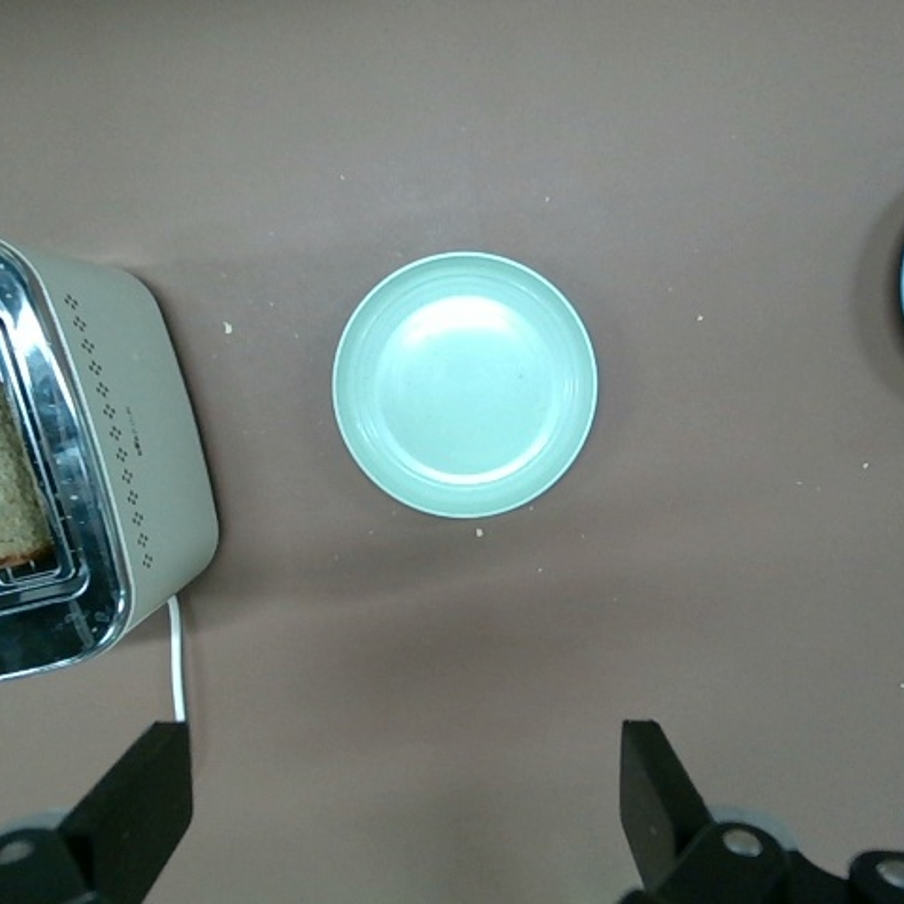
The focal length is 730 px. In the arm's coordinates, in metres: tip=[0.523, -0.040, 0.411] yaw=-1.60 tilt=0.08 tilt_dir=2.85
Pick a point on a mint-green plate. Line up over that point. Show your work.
Mint-green plate: pixel (466, 387)
Going straight down, the gripper lands at: (452, 452)
Offset right in the image ≈ 0.012 m
Offset up in the image ≈ 0.050 m
Image right, in the arm's axes = (cos(yaw), sin(yaw)) = (cos(-1.60), sin(-1.60)) = (-0.029, -1.000)
Image up, in the arm's axes = (-sin(yaw), cos(yaw)) = (1.000, -0.029)
Move = offset right * image right + offset up * image up = 0.012 * (-0.029, -1.000) + 0.050 * (1.000, -0.029) = (0.050, -0.013) m
Goal = tip + move = (0.523, -0.040) + (0.050, -0.013) = (0.573, -0.053) m
Length of the move = sqrt(0.050^2 + (-0.013)^2) = 0.052 m
Lined up already (within 0.02 m)? 0.052 >= 0.02, so no
